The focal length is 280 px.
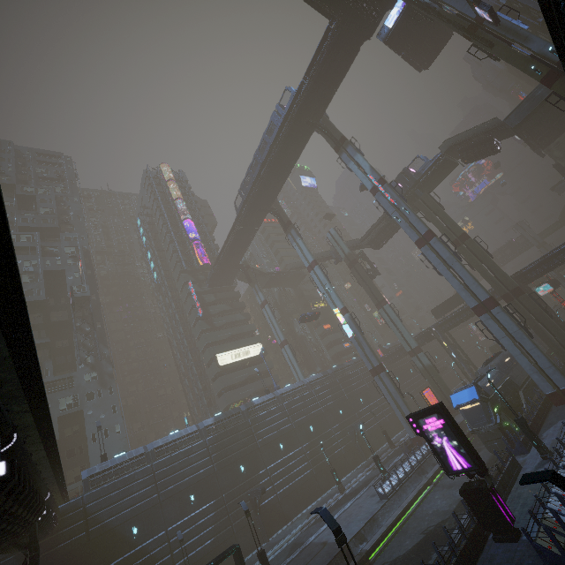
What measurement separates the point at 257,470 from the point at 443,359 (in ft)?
177

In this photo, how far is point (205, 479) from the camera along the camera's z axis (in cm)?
3141

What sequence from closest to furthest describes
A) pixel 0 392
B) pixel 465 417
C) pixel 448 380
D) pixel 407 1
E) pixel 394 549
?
pixel 0 392 → pixel 394 549 → pixel 465 417 → pixel 407 1 → pixel 448 380

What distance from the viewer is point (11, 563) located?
2205cm

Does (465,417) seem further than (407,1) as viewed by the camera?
No

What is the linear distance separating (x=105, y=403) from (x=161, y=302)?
27063mm

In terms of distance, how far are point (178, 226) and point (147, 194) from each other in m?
18.0

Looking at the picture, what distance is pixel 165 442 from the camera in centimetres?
3206

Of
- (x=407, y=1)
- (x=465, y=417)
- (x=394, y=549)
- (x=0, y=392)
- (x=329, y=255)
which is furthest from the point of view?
(x=329, y=255)

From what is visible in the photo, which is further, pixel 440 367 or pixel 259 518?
pixel 440 367

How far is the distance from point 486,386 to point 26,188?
82.9 metres

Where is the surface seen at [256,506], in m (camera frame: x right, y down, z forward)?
(-2.87, 24.69, 31.17)

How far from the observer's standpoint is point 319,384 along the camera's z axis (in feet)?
155

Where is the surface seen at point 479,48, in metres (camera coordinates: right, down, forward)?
(18.39, -21.84, 26.33)

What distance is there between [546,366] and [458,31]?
32.1 metres

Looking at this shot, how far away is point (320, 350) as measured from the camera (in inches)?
2606

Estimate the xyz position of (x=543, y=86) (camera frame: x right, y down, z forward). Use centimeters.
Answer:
(2930, -2197, 3173)

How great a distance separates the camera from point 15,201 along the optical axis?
56062mm

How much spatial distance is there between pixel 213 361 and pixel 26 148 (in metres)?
66.7

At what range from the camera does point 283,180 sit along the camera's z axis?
46.2 meters

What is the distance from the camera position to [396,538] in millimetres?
20281

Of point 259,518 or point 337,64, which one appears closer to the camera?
point 259,518

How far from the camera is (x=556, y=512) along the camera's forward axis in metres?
11.3
